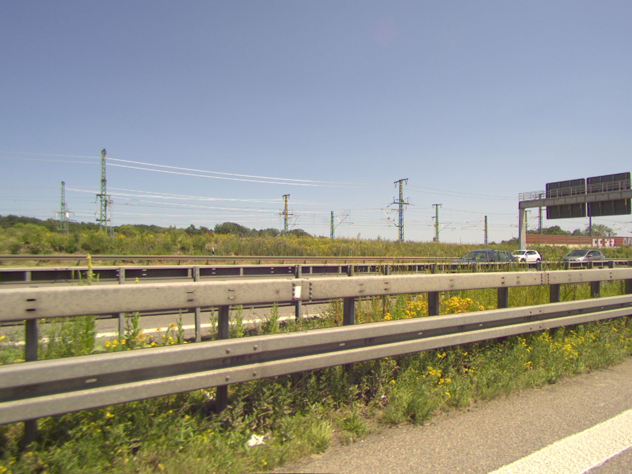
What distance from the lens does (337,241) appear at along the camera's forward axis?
127ft

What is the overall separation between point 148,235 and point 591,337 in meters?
29.0

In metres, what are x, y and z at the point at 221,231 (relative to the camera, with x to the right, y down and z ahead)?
(-8.24, -0.44, 33.60)

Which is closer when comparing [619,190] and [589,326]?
[589,326]

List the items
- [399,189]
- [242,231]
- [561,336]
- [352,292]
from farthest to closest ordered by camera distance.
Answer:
1. [399,189]
2. [242,231]
3. [561,336]
4. [352,292]

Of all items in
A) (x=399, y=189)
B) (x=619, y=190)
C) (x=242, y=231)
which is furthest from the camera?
(x=399, y=189)

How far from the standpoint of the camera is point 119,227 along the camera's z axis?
94.9 ft

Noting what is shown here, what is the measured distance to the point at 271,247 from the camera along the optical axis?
33171 mm

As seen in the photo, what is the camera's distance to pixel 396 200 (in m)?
65.1

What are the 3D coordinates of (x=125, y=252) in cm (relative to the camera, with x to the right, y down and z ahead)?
(-1203, 98, 2401)

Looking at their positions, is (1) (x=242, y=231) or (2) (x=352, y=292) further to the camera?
(1) (x=242, y=231)

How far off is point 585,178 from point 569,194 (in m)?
2.37

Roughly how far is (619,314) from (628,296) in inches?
17.3

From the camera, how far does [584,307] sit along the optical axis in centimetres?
600

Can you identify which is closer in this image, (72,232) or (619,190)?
(72,232)

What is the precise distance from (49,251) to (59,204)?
1822 inches

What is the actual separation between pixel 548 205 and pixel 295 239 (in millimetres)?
33122

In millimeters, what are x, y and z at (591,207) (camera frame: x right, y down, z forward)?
(30890, -3175, 45283)

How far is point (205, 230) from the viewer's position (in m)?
32.5

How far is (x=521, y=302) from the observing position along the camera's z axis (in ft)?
19.5

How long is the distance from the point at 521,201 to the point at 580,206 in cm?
621

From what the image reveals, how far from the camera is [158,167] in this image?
46.5 metres

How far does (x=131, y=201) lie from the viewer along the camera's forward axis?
144 feet
